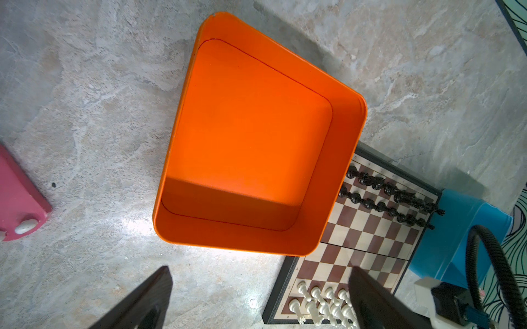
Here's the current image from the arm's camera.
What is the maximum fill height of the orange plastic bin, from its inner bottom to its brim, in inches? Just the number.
2.1
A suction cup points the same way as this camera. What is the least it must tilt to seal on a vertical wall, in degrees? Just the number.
66
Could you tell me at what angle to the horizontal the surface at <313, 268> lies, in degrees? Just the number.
1
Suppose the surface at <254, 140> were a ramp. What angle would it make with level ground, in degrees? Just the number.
1
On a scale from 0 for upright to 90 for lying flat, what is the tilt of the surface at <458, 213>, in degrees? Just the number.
7
